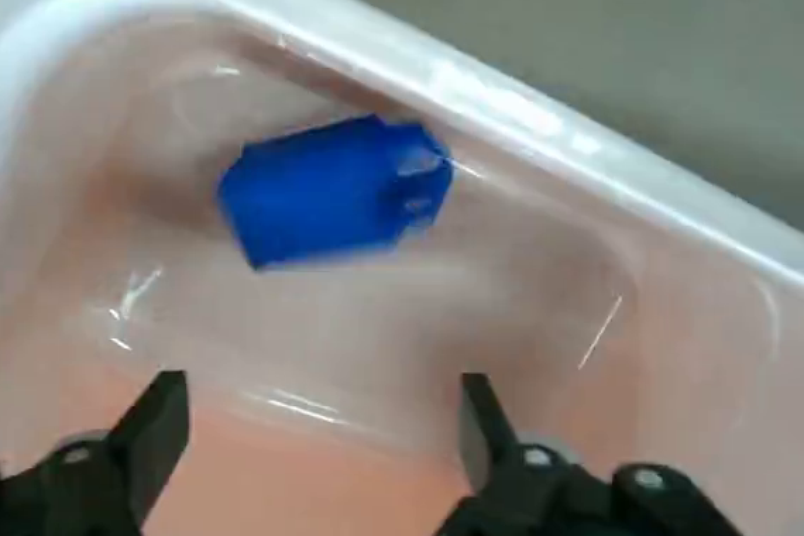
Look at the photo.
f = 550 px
- tool tip to the blue toy at pixel [337, 192] along axis: 9.7 cm
